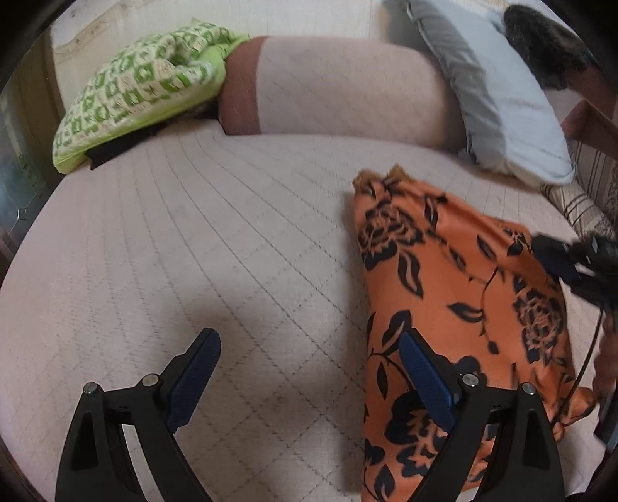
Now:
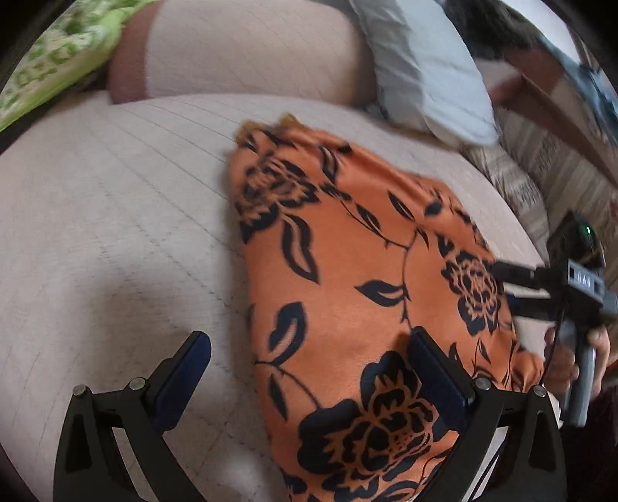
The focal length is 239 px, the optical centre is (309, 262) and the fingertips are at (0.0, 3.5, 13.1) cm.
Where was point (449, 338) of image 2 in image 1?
[512, 358]
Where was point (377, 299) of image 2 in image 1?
[463, 316]
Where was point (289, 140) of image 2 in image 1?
[400, 190]
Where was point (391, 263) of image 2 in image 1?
[474, 292]
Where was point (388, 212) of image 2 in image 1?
[474, 254]
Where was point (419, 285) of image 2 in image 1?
[493, 312]
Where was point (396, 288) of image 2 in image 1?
[477, 311]
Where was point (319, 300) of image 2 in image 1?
[421, 311]
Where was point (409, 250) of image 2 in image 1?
[488, 285]
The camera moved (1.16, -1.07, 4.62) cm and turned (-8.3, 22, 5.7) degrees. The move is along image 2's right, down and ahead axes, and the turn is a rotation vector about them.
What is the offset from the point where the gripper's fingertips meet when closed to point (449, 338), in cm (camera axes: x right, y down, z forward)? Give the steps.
In image 1: (512, 358)
Lens distortion: too large to triangulate
Estimated depth ≈ 12.7 cm
Right of the camera ≈ 8.9 cm
Down from the camera ≈ 4.8 cm
From the fingertips = (right, down, depth) - fingertips = (8.9, 4.8, 12.7) - (0.0, 3.5, 13.1) = (8.9, 1.3, -0.4) cm
Would the fingertips close on that exact spot? no
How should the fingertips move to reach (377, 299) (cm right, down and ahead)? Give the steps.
In image 1: (463, 316)
Lens distortion: too large to triangulate
Estimated depth ≈ 12.2 cm
Right of the camera = (x - centre x) · depth / focal length = (377 - 309) · 12.2 / 239 = 3.5 cm
Down from the camera = (y - centre y) · depth / focal length = (299 - 262) · 12.2 / 239 = 1.9 cm
From the fingertips = (right, down, depth) - fingertips = (3.5, 1.9, 12.2) - (0.0, 3.5, 13.1) = (3.5, -1.6, -0.9) cm
Would the fingertips close on that exact spot? maybe
